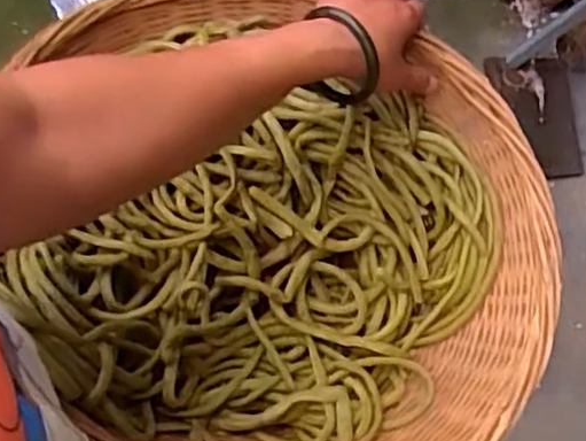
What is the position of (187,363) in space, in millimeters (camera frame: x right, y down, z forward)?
(-81, 109, 590)

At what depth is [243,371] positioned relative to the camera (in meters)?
0.601

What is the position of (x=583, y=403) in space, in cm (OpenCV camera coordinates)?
(55.0, 34.6, 144.2)

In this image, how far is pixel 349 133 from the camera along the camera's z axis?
0.618 m

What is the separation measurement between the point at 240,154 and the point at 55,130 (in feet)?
0.761

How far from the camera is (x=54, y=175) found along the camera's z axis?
399 millimetres

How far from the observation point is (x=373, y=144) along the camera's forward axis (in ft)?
2.014

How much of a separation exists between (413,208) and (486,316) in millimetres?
103

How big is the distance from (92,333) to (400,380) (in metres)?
0.236

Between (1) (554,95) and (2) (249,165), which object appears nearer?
(2) (249,165)

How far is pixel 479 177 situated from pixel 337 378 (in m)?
0.195

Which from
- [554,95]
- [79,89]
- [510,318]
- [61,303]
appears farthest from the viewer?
[554,95]

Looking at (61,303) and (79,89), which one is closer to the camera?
(79,89)

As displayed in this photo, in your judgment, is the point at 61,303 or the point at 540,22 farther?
the point at 540,22

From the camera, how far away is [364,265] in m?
0.633

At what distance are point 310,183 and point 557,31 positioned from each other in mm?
1173

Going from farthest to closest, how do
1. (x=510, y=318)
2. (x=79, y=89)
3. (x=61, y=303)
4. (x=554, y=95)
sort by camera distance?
1. (x=554, y=95)
2. (x=510, y=318)
3. (x=61, y=303)
4. (x=79, y=89)

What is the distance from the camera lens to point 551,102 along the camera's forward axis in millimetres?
1664

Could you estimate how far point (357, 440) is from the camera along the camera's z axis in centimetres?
55.8

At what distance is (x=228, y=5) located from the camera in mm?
637

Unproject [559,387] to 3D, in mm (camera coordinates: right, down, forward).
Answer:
(508, 318, 1453)

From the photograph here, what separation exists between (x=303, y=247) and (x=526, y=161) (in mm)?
189

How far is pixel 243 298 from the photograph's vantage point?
61.2cm
